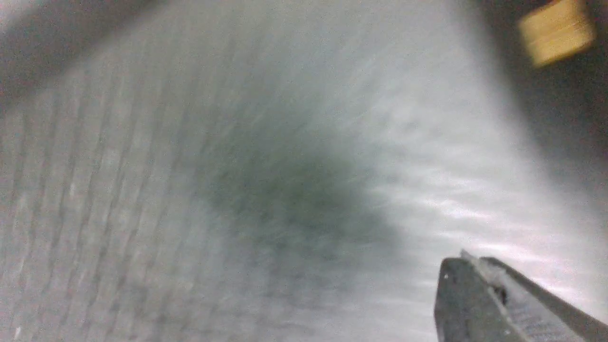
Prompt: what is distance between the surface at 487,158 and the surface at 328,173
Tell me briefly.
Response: About 6.8 cm.

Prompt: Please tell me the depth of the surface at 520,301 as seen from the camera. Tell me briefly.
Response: The camera is 9.1 cm from the surface at 520,301.

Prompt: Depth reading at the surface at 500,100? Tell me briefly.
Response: I'd estimate 18.3 cm.

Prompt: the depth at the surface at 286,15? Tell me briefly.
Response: 18.0 cm, roughly.

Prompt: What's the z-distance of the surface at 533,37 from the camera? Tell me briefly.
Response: Close to 17.6 cm.

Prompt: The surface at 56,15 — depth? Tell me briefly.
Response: Maybe 16.1 cm.

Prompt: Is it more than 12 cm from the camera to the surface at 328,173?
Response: yes

